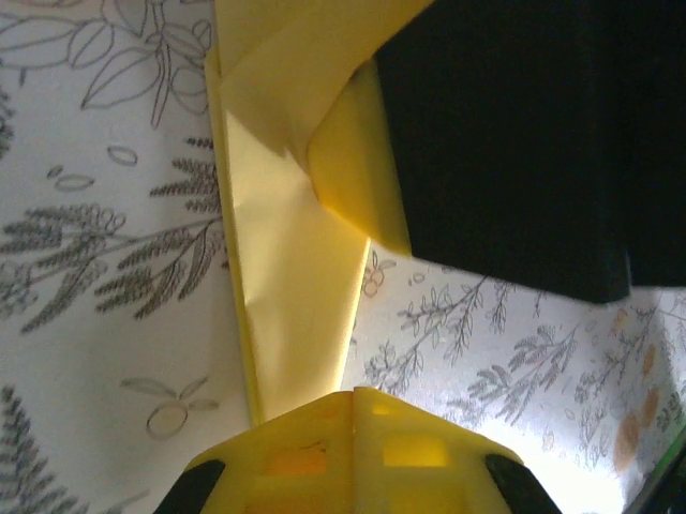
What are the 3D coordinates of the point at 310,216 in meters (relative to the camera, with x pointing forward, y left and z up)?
(0.109, 0.009, 0.011)

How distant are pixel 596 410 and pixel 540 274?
0.217 meters

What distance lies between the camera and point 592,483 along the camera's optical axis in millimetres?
242

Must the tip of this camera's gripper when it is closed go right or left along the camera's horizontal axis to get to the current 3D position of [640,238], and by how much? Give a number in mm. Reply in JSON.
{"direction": "right", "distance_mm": 45}

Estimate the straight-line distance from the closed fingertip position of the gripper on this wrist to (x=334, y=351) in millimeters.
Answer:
26

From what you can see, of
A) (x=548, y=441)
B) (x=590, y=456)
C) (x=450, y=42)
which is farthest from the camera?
(x=590, y=456)

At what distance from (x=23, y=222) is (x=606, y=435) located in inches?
11.67

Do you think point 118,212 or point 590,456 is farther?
point 590,456

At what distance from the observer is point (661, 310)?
283 millimetres

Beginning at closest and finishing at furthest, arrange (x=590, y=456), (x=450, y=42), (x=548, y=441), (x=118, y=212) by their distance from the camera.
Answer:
(x=450, y=42) → (x=118, y=212) → (x=548, y=441) → (x=590, y=456)

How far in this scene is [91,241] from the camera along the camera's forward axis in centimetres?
8.2

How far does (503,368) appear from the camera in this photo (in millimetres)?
173

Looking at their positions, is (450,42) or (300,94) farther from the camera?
(300,94)

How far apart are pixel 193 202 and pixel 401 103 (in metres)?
0.050

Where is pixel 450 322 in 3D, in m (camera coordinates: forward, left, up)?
(0.150, -0.037, -0.023)

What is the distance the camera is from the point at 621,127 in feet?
0.200

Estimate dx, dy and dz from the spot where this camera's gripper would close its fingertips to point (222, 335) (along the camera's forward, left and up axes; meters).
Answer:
(0.006, 0.031, 0.016)

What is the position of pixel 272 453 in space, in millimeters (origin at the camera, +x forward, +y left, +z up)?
(71, 13, -33)

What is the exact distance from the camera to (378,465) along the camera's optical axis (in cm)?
6.1

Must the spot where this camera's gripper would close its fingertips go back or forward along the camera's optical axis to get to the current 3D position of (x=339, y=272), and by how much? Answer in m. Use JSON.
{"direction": "forward", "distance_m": 0.023}

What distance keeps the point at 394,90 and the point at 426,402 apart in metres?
0.111

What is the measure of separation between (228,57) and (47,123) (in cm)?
3.9

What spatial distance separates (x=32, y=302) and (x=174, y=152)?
0.130 ft

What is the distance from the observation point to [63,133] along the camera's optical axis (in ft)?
0.253

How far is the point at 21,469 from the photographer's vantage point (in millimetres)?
78

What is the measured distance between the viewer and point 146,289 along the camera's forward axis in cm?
8.8

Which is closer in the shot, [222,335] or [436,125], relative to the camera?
[436,125]
